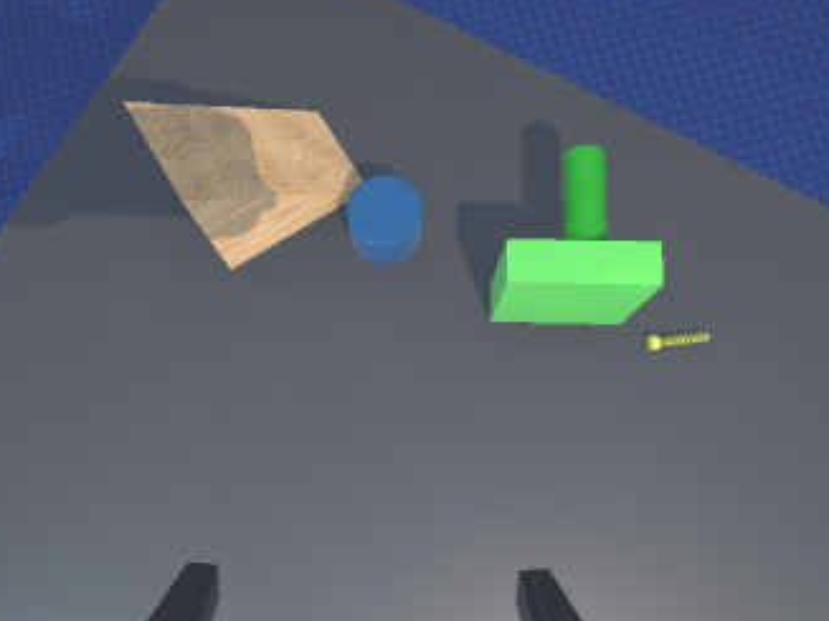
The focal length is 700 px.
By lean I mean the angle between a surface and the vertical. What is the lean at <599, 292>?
2°
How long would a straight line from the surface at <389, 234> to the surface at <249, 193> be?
85 mm
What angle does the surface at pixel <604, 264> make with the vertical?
90°
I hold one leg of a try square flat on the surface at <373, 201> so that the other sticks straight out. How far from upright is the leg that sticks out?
0°
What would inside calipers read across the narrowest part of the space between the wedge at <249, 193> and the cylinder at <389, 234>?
9 mm
